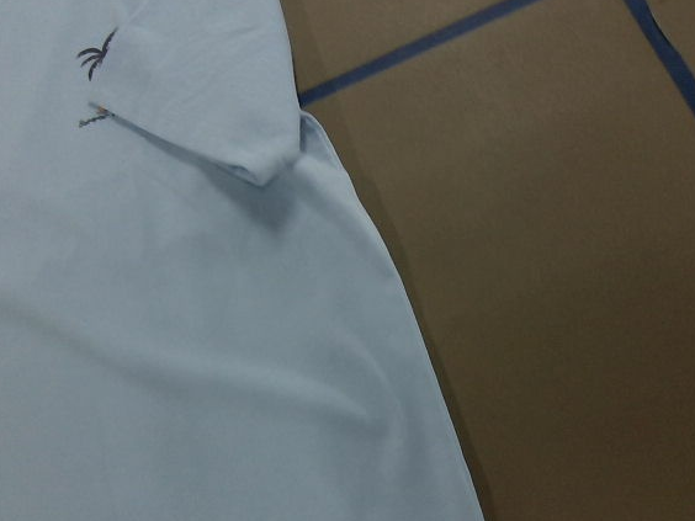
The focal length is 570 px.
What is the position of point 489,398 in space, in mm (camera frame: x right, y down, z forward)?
(70, 68, 283)

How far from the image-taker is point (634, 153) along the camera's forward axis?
29.2 cm

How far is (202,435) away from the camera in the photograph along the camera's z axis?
1.039 feet

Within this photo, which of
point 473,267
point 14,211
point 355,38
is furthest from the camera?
point 14,211

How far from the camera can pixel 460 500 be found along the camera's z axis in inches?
10.82

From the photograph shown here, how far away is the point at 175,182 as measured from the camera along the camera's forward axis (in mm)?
361

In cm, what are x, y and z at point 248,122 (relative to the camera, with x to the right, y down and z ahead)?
(-5.9, -8.2, 33.7)

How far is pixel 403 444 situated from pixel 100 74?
317mm

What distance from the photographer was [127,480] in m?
0.322

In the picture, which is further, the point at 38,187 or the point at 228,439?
the point at 38,187

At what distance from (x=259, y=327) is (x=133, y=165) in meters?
0.144

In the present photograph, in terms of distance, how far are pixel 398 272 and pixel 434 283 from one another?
0.066ft

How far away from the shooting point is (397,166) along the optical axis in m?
0.325

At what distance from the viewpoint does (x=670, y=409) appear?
0.262 m

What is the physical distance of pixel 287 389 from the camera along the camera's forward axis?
31.0 cm

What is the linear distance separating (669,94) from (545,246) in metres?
0.103

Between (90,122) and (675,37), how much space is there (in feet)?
1.198

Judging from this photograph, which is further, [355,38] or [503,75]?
[355,38]

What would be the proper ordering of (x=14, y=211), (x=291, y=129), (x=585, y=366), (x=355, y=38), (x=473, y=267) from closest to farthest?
(x=585, y=366), (x=473, y=267), (x=291, y=129), (x=355, y=38), (x=14, y=211)

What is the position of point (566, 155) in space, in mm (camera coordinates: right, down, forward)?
(116, -56, 301)

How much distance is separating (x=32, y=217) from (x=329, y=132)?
0.211 meters

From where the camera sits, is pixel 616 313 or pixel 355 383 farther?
pixel 355 383

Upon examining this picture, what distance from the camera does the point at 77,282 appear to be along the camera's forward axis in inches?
14.25
